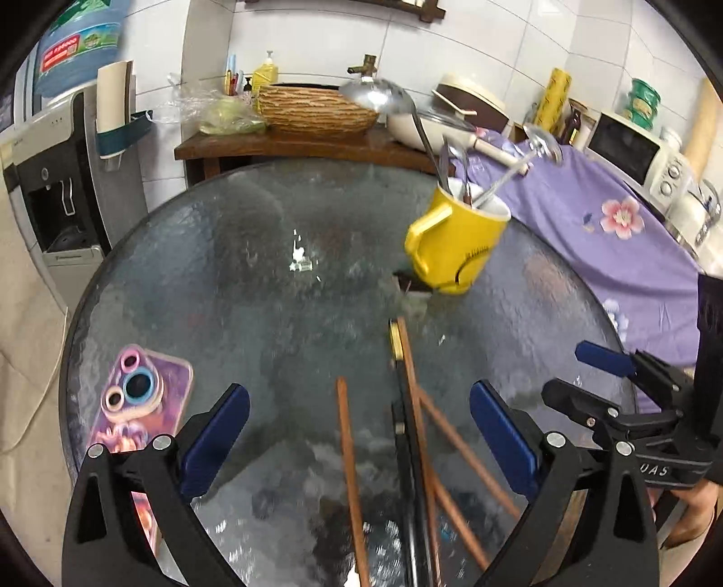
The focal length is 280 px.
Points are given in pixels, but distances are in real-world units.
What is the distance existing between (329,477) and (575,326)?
1.255ft

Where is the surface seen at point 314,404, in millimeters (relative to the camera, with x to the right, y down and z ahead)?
(-34, 73, 192)

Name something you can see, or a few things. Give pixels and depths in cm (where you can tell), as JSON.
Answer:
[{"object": "yellow mug", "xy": [454, 242], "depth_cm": 25.8}, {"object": "microwave", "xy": [633, 151]}, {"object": "pink phone", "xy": [136, 407], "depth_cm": 13.9}, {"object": "woven basin", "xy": [319, 109], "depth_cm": 57.2}, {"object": "purple flowered cloth", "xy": [610, 226]}, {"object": "slotted ladle", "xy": [375, 97], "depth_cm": 17.6}]

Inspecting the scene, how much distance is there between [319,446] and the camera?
17.1 centimetres

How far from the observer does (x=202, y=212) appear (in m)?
0.334

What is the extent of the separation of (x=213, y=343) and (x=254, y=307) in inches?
2.03

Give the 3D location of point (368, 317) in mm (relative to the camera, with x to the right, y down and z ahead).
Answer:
(7, 13, 259)

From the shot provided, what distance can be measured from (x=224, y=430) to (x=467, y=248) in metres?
0.253

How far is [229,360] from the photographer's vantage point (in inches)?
7.90

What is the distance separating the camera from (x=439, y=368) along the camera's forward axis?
0.234 metres

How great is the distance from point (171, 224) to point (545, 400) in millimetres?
442

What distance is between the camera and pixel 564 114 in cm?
73.5

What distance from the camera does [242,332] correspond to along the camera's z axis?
8.71 inches

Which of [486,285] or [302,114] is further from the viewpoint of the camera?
[302,114]

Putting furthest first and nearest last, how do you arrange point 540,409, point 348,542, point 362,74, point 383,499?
1. point 362,74
2. point 540,409
3. point 383,499
4. point 348,542

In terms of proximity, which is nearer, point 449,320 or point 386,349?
point 386,349

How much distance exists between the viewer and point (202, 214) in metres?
0.329

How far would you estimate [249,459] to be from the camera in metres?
0.153
